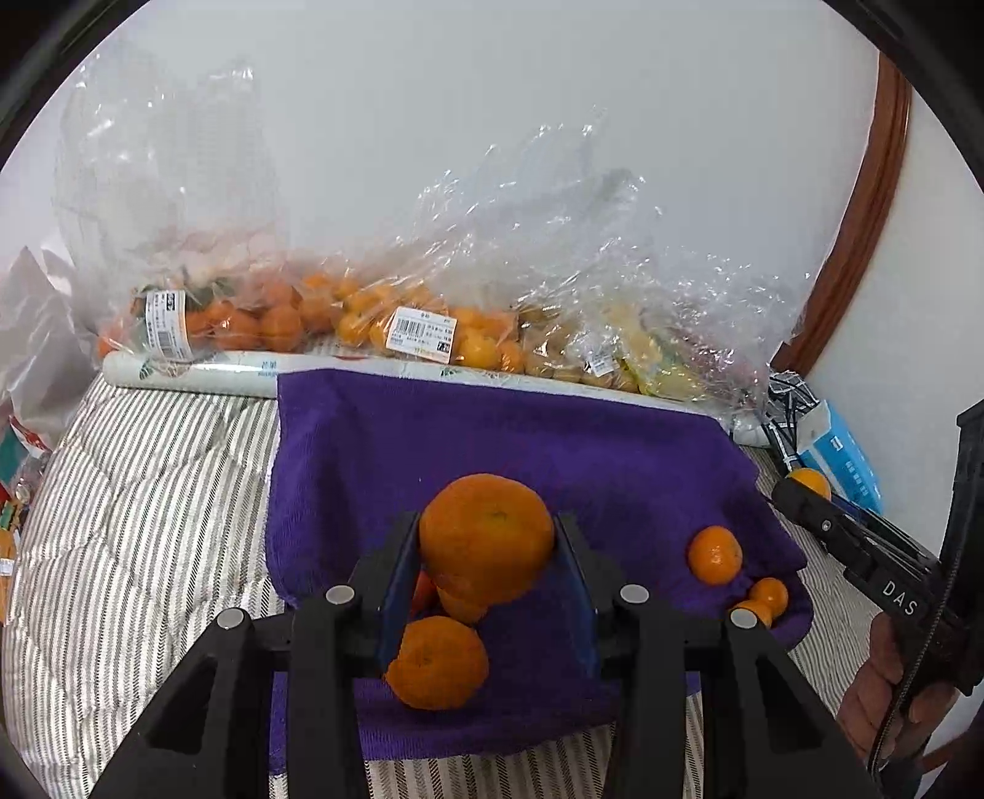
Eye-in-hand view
[request] What is the Euclidean distance between the purple towel at column 554, row 443 and the large mandarin at column 486, row 535?
[reply] 18.5cm.
[request] Test: the large mandarin at column 486, row 535 width greater than 2cm? Reply YES or NO.
[reply] YES.
[request] For this image, determine the depth of the purple towel at column 554, row 443.
[reply] 27.4cm.
